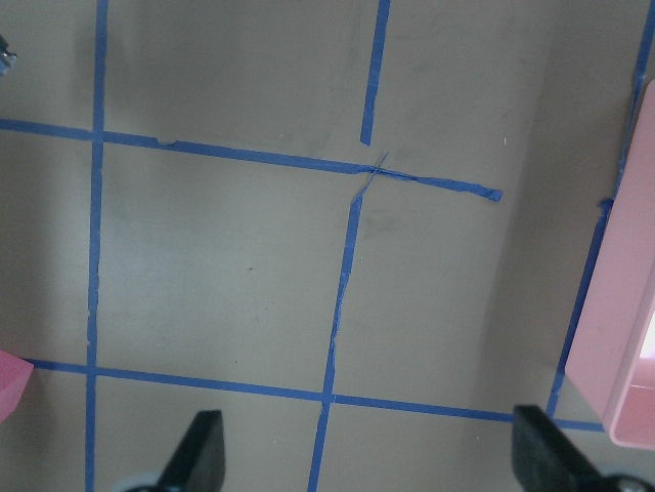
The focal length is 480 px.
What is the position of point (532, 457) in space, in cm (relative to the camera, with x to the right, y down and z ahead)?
(5.7, 5.8, 13.1)

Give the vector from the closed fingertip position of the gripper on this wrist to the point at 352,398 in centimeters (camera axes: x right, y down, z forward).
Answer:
(1.3, 9.9, 33.4)

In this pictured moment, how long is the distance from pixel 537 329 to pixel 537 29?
0.926ft

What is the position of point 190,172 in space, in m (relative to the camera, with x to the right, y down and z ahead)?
(-0.127, -0.069, 0.439)

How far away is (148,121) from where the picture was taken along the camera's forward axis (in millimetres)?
428

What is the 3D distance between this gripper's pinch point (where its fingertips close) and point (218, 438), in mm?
49

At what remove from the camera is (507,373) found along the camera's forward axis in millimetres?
490

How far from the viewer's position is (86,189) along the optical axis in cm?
44.2

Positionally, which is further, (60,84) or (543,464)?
(60,84)

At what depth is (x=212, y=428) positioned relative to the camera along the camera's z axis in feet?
0.438

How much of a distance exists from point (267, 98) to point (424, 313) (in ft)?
0.830

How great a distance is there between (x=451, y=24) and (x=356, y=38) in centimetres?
8.3

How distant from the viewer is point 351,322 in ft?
1.559

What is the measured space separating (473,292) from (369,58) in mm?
241

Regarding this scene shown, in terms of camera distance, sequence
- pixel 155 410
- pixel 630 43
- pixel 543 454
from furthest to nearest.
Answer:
1. pixel 155 410
2. pixel 630 43
3. pixel 543 454

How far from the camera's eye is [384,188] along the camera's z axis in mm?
444

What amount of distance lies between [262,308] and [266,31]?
0.834ft

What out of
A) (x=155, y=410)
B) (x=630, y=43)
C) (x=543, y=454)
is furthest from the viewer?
(x=155, y=410)

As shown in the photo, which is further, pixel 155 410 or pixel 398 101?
pixel 155 410

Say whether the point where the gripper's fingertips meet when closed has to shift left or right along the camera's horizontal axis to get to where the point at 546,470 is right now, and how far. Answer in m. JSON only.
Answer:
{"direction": "right", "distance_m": 0.044}

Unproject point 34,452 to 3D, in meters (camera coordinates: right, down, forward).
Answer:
(-0.316, 0.220, 0.507)

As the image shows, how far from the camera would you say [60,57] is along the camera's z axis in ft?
1.359

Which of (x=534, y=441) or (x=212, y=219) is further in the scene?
(x=212, y=219)

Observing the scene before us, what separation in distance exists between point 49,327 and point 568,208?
520 millimetres

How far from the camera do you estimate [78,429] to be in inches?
19.72

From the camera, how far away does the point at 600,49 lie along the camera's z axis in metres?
0.417

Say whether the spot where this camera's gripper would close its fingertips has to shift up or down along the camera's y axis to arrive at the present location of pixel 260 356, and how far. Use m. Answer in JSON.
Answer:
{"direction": "down", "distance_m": 0.052}
